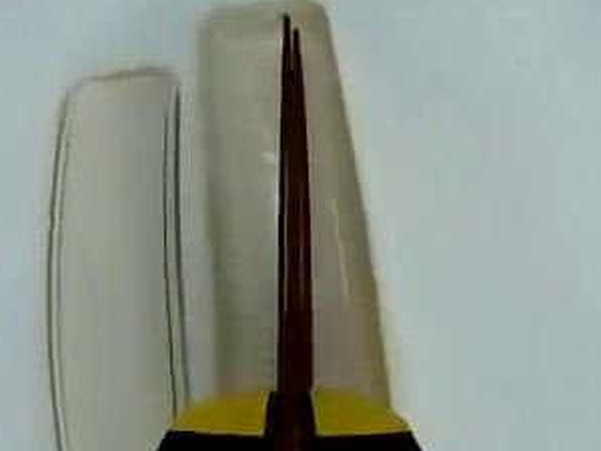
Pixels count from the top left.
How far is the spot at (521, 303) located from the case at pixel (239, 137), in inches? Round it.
5
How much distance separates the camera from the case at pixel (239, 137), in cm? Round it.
16
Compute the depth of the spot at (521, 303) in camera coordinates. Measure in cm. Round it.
14
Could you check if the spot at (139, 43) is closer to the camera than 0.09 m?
no
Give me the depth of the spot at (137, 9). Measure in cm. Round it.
18
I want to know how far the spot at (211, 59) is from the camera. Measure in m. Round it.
0.17
